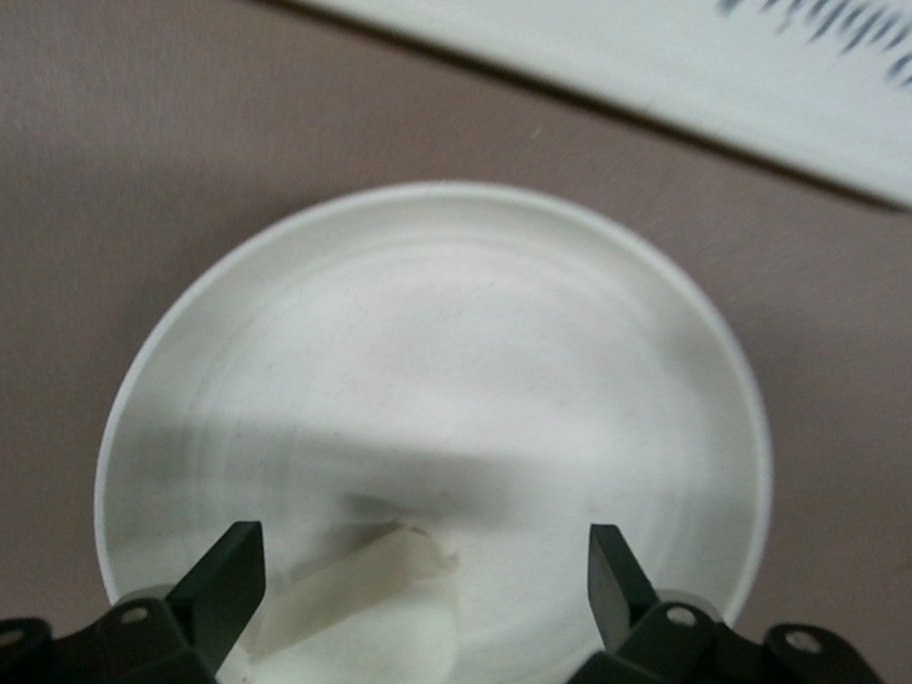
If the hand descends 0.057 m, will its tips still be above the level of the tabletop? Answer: No
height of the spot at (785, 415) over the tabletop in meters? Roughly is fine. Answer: Approx. 0.00 m
